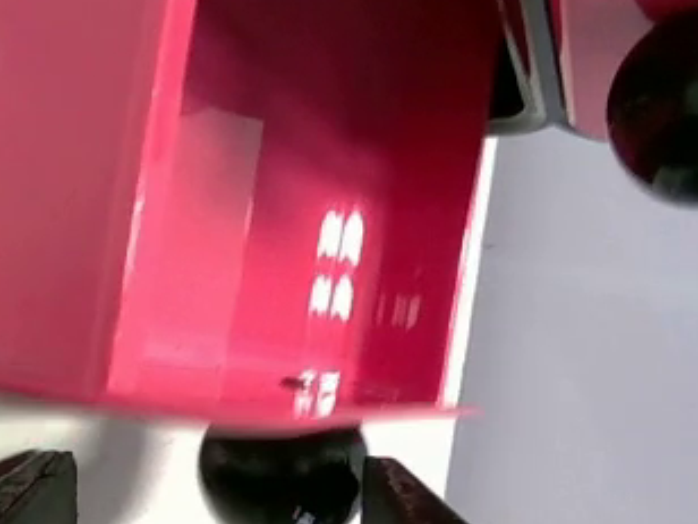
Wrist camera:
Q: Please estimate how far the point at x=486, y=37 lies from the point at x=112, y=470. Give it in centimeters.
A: 14.2 centimeters
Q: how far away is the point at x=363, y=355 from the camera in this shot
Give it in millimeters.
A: 241 millimeters
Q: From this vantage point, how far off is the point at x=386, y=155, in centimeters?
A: 23.8 centimeters
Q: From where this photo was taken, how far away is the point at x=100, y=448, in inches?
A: 6.2 inches
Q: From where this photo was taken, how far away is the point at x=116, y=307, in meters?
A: 0.078 meters
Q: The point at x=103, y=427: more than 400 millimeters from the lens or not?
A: no
